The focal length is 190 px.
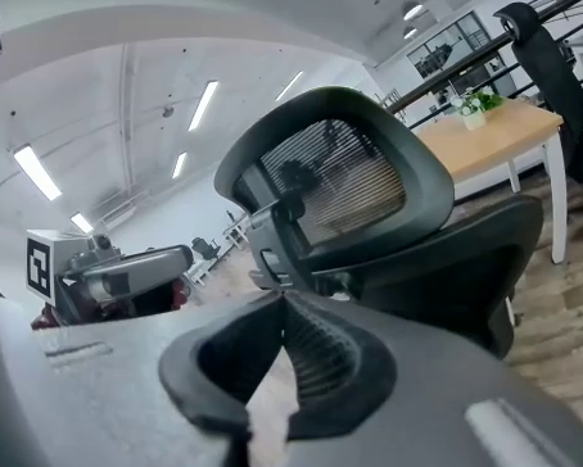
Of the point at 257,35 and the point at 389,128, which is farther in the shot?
the point at 257,35

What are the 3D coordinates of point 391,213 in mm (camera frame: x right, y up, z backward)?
(105, 18, -193)

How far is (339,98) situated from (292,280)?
7.61 inches

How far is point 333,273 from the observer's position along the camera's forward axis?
8.64 inches

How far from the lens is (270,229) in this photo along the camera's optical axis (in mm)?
204

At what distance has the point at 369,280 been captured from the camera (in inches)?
8.18

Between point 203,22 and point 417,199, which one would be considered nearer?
point 417,199

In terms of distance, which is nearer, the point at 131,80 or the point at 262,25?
the point at 262,25

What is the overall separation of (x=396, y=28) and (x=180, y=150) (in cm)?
836.6

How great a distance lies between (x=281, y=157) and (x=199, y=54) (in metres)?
3.996

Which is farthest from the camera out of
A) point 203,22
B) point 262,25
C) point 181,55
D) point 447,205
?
point 181,55

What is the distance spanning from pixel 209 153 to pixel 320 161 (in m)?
6.945

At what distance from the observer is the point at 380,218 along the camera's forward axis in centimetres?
19.8

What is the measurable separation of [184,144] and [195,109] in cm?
272.9

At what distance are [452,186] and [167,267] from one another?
0.290 m

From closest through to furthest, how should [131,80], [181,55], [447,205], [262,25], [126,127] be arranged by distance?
[447,205], [262,25], [131,80], [181,55], [126,127]

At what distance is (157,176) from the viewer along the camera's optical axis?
16.755 ft

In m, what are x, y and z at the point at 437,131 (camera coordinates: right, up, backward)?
(0.926, 0.592, -0.942)

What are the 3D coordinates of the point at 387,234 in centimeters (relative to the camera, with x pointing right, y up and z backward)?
(9.5, -0.3, -18.6)

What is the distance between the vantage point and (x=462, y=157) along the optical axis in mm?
609

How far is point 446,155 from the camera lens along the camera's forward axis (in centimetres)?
70.7

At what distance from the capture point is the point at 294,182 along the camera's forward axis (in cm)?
22.2

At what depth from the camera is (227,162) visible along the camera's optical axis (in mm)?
228
